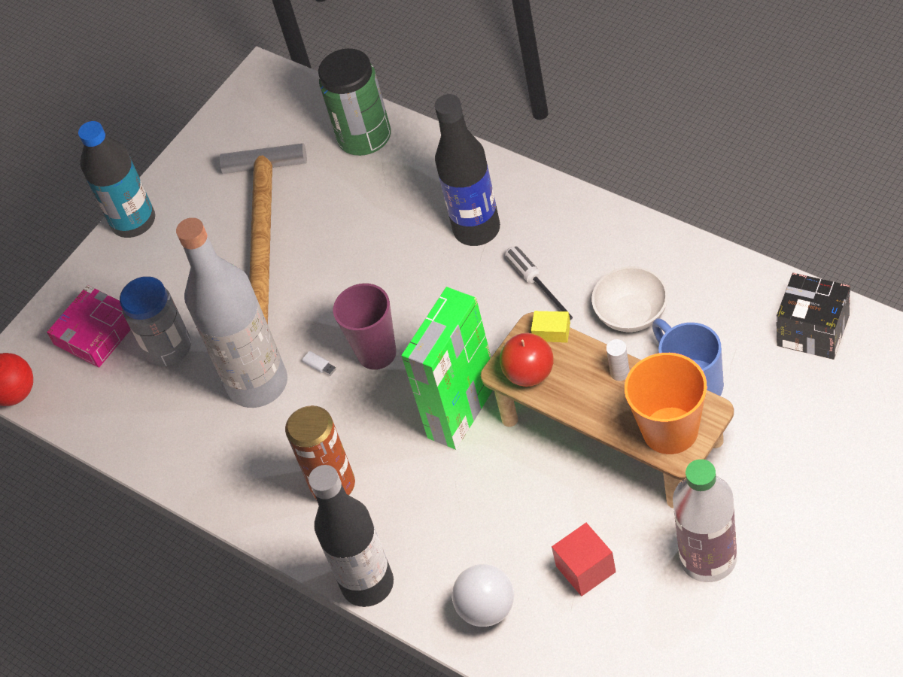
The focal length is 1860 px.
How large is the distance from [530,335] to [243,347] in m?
0.332

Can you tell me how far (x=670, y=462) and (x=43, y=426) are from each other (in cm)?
77.3

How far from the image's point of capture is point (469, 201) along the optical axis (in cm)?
223.9

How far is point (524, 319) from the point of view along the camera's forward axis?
7.002 ft

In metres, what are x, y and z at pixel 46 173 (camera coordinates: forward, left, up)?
(3.381, 0.735, 0.299)

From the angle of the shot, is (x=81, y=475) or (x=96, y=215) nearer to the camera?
(x=81, y=475)

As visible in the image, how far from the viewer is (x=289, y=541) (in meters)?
2.113

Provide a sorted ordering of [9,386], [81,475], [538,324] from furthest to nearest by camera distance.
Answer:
[81,475] > [9,386] > [538,324]

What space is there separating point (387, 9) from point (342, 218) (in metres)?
1.205

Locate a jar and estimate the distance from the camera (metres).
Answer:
[354, 101], 2.333 metres

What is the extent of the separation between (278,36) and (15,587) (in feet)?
3.857

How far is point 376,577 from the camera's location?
2.010m

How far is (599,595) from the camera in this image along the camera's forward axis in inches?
79.29

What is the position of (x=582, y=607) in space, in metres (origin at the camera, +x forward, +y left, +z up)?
(2.009, -0.141, -0.290)

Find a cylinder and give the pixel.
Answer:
(618, 359)

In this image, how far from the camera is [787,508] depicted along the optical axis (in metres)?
2.038

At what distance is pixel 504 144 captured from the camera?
3.250 metres

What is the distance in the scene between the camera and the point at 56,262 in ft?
10.682
